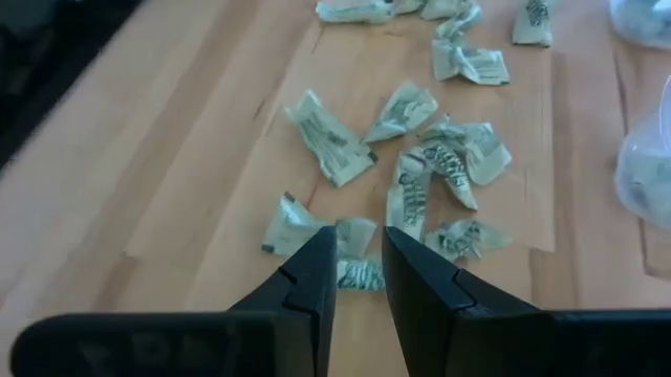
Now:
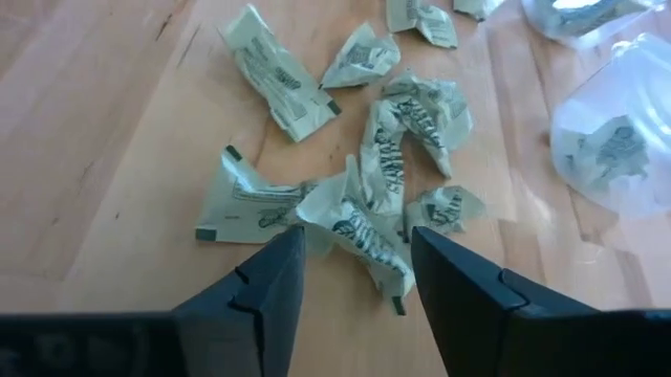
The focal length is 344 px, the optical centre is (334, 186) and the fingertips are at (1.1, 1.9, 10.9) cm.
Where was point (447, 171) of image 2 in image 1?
[470, 205]
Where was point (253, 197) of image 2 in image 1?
[301, 227]
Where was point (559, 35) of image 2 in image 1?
[660, 41]
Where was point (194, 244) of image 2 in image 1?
[261, 255]
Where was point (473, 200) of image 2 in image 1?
[493, 231]
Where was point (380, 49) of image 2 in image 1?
[415, 103]
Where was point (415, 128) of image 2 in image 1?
[440, 169]
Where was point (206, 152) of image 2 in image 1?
[276, 195]
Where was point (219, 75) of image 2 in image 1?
[290, 140]
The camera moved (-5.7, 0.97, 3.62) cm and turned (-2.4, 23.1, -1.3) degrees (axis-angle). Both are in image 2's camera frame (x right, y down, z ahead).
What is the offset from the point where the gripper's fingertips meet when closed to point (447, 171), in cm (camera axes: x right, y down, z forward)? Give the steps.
In image 1: (470, 205)
Lens distortion: small
Corrected for the turn = (470, 205) rotated by (2.4, -23.1, 1.3) degrees = (324, 191)
Parallax in x = 324 - 447 = -123 px
Pixels from centre = 324 - 334 = -10 px
Depth = (focal length · move right - pixels from centre · move ahead) / parallax = (344 · (-5.7) - (-10) · 3.62) / (-123) = (-1960.8 - (-36.2)) / (-123) = -1924.6 / (-123) = 15.6 cm
Right of the camera = (x - centre x) · depth / focal length = (447 - 334) · 15.6 / 344 = 5.1 cm
Down from the camera = (y - centre y) · depth / focal length = (171 - 186) · 15.6 / 344 = -0.7 cm
Offset = (right, down, depth) - fingertips = (5.1, -0.7, 15.6) - (1.1, 1.9, 10.9) = (4.0, -2.6, 4.7) cm
Between the fingers? no
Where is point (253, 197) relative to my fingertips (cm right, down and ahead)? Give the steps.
In image 1: (301, 227)
Lens distortion: small
Corrected for the turn = (301, 227) rotated by (2.4, -23.1, 1.3) degrees = (146, 214)
Parallax in x = 146 - 253 = -107 px
Pixels from centre = 146 - 334 = -188 px
Depth = (focal length · move right - pixels from centre · move ahead) / parallax = (344 · (-5.7) - (-188) · 3.62) / (-107) = (-1960.8 - (-680.56)) / (-107) = -1280.24 / (-107) = 12.0 cm
Right of the camera = (x - centre x) · depth / focal length = (253 - 334) · 12.0 / 344 = -2.8 cm
Down from the camera = (y - centre y) · depth / focal length = (197 - 186) · 12.0 / 344 = 0.4 cm
Offset = (right, down, depth) - fingertips = (-2.8, 0.4, 12.0) - (1.1, 1.9, 10.9) = (-3.9, -1.5, 1.1) cm
Between the fingers? no
